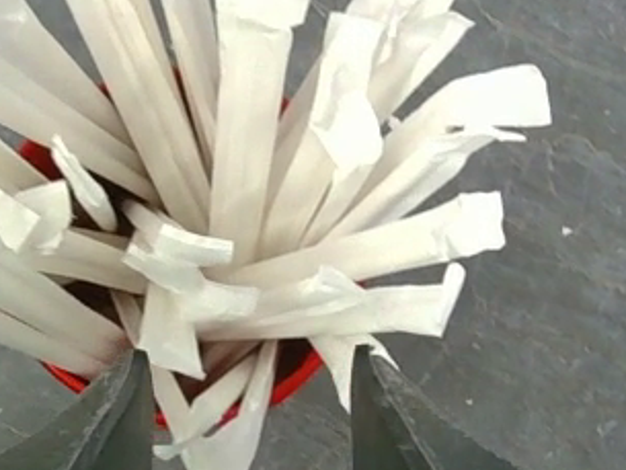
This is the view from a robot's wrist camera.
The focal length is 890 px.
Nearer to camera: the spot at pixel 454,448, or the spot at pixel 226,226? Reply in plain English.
It's the spot at pixel 454,448.
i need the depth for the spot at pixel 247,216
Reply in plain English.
That's 21.3 cm.
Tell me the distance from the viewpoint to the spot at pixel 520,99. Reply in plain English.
The spot at pixel 520,99 sits about 20.9 cm away.
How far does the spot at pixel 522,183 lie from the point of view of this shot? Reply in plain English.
The spot at pixel 522,183 sits about 43.9 cm away.
